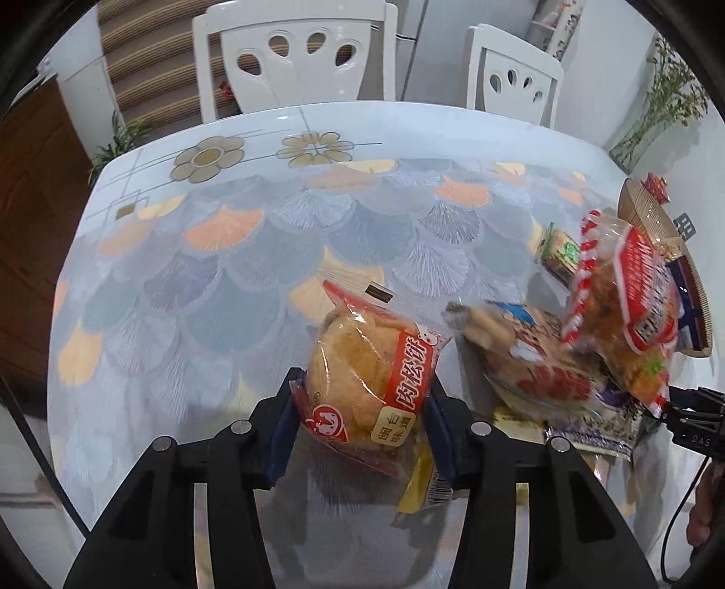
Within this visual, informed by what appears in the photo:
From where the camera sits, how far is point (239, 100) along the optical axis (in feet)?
1.205

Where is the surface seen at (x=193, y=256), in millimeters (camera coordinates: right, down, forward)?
(-119, -34, 173)

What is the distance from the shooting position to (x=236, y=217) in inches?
7.54

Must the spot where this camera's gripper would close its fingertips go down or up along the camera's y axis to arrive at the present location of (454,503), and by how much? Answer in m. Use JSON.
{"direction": "down", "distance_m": 0.076}

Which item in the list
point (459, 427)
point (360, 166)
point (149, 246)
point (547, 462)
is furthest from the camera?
point (360, 166)

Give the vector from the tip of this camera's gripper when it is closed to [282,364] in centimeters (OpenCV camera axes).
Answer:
(-4.1, -0.2, 1.4)

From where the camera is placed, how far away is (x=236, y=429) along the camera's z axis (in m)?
0.073

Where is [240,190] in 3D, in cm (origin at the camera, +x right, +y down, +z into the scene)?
(-10.0, -9.6, 20.7)

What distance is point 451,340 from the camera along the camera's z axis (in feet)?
0.517

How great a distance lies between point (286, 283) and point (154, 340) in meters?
0.098

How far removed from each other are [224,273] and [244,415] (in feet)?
0.301

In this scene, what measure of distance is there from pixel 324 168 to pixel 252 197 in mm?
71

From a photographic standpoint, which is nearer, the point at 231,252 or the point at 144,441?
the point at 144,441

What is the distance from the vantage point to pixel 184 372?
0.138 metres

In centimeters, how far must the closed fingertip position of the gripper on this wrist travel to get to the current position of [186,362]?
10.3

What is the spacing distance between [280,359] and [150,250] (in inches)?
5.73

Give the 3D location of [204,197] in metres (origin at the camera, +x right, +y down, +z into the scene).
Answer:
(-0.134, -0.092, 0.201)

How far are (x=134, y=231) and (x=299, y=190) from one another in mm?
156

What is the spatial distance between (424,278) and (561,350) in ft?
0.318

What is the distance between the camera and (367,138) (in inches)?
10.41

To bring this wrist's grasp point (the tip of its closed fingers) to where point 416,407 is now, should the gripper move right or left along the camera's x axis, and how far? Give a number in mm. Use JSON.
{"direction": "right", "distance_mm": 21}

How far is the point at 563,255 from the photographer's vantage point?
0.618 feet

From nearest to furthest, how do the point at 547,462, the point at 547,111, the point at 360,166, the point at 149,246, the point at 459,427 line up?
the point at 547,462
the point at 459,427
the point at 149,246
the point at 360,166
the point at 547,111

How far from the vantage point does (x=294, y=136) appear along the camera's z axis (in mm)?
256

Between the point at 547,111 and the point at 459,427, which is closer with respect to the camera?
the point at 459,427

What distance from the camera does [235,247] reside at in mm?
178
